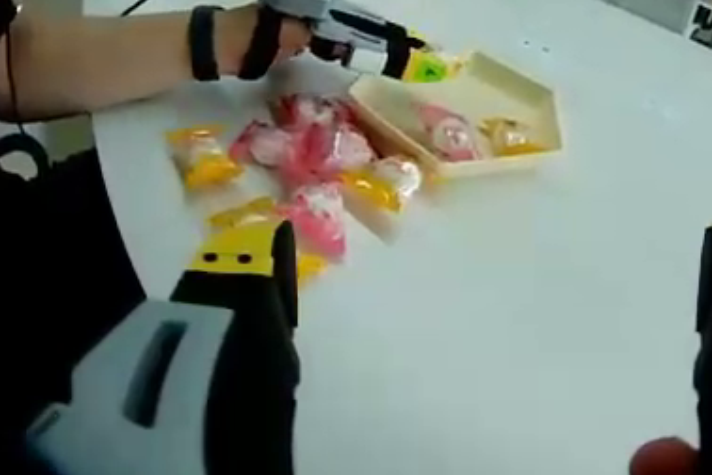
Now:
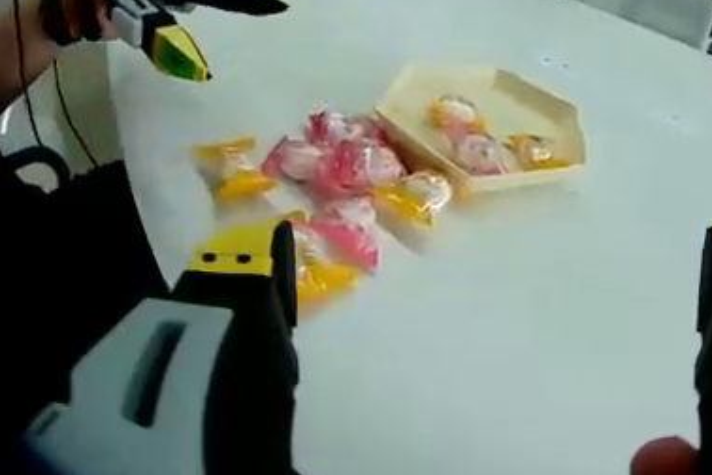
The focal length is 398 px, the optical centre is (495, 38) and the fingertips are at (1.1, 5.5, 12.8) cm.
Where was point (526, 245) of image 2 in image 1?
[498, 233]
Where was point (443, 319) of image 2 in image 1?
[412, 309]
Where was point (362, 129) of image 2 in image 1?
[332, 112]
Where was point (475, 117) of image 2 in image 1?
[450, 101]
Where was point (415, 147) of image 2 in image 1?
[386, 132]
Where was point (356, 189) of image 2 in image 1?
[325, 174]
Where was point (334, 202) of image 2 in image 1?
[301, 188]
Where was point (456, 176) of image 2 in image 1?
[427, 161]
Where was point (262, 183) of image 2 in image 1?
[231, 169]
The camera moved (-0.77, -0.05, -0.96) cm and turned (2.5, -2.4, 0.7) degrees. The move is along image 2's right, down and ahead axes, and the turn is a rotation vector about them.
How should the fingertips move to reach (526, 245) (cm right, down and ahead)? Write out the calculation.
Match in image 1: (498, 233)
Lens distortion: too large to triangulate
Depth by eye ≈ 26.7 cm
Right of the camera ≈ 2.3 cm
Down from the camera ≈ 15.4 cm
From the fingertips = (right, down, depth) − fingertips = (2.3, 15.4, 26.7) − (1.1, 5.5, 12.8) = (1.2, 9.9, 13.9) cm
Between the fingers? no
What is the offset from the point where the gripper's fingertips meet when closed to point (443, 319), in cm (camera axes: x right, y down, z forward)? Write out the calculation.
Match in image 1: (412, 309)
Lens distortion: too large to triangulate
Depth by eye ≈ 19.2 cm
Right of the camera ≈ -3.1 cm
Down from the camera ≈ 16.7 cm
From the fingertips = (right, down, depth) − fingertips = (-3.1, 16.7, 19.2) − (1.1, 5.5, 12.8) = (-4.2, 11.2, 6.4) cm
Between the fingers? no
